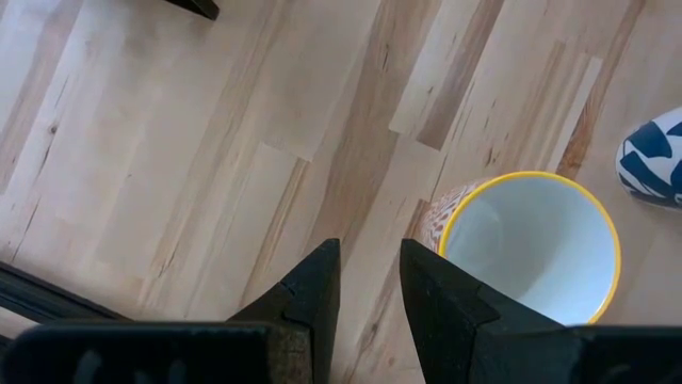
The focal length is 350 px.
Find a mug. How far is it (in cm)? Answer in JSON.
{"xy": [650, 150], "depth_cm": 22.7}
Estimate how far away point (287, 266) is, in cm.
26.9
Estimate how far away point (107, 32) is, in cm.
27.3
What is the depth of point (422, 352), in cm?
8.6
